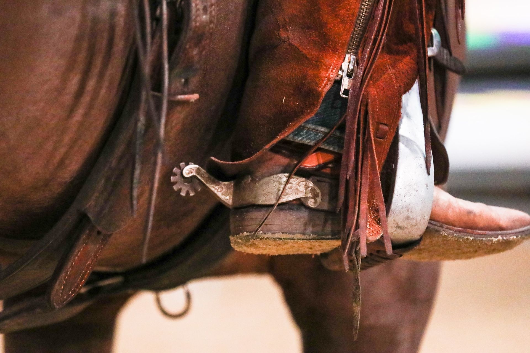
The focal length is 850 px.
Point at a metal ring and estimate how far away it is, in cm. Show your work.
Position in the image: (178, 313)
Endpoints: (158, 308), (191, 300)
Size in the image = sqrt((191 - 158)^2 + (308 - 300)^2) = 34 px
True size: about 3.7 cm
Distance from the camera = focal length * true size / size in the image = 850 * 3.7 / 34 = 92.5 cm
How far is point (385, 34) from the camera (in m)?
0.627
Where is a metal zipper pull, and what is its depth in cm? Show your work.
Position in the image: (347, 73)
Endpoints: (343, 97), (351, 54)
Size in the image = sqrt((351 - 343)^2 + (97 - 54)^2) = 44 px
True size: about 3.3 cm
Distance from the camera = focal length * true size / size in the image = 850 * 3.3 / 44 = 63.8 cm
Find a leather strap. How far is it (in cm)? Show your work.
Position in the image: (76, 267)
Endpoints: (52, 307), (98, 230)
Size in the image = sqrt((98 - 52)^2 + (307 - 230)^2) = 90 px
True size: about 6.8 cm
Distance from the camera = focal length * true size / size in the image = 850 * 6.8 / 90 = 64.2 cm
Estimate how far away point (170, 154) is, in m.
0.656
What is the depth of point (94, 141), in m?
0.634
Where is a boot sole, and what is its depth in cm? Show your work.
Position in the image: (284, 230)
Endpoints: (231, 229), (339, 231)
Size in the image = sqrt((339 - 231)^2 + (231 - 229)^2) = 108 px
True size: about 8.2 cm
Distance from the camera = focal length * true size / size in the image = 850 * 8.2 / 108 = 64.5 cm
